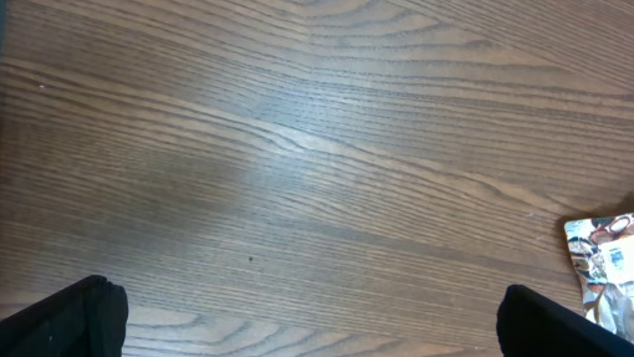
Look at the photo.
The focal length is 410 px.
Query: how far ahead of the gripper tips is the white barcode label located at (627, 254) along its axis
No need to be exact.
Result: Approximately 9 in.
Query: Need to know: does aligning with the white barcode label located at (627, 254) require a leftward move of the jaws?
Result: No
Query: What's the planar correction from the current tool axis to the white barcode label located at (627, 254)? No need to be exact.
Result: Right by 12 in, then down by 7 in.
